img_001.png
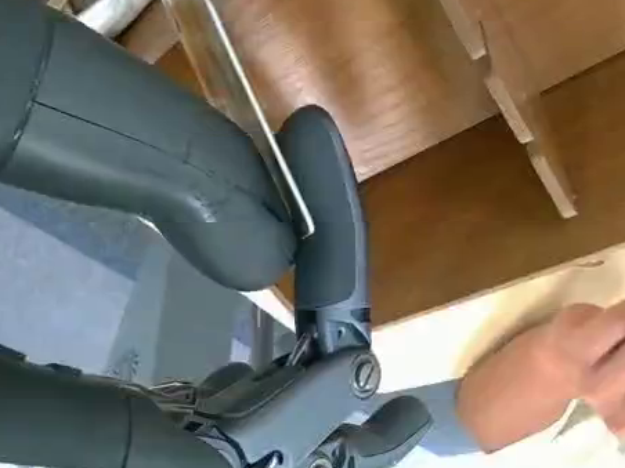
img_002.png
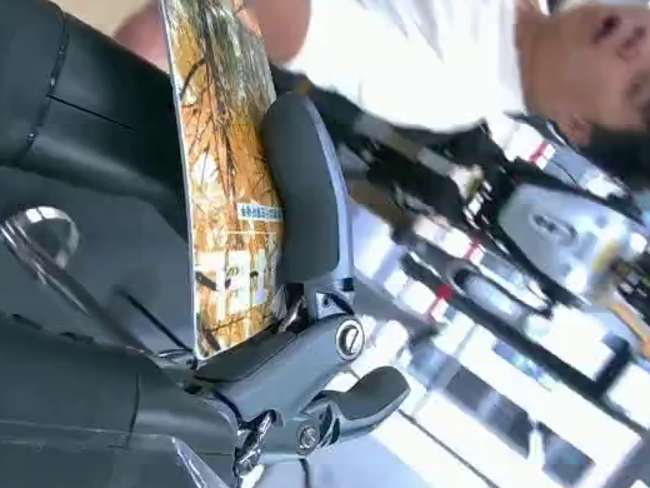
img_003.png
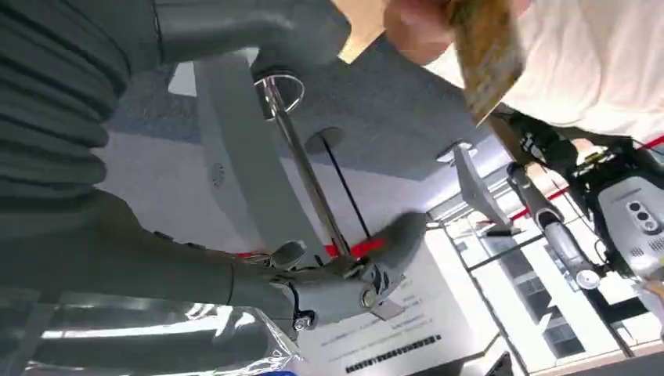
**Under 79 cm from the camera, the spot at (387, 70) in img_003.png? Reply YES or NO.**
NO

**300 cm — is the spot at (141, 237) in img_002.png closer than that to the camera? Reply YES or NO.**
YES

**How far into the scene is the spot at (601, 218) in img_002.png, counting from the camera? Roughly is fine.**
The camera sees the spot at (601, 218) in img_002.png at a depth of 173 cm.

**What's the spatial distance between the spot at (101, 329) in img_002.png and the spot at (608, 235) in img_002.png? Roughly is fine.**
The real-world distance between the spot at (101, 329) in img_002.png and the spot at (608, 235) in img_002.png is approximately 153 cm.

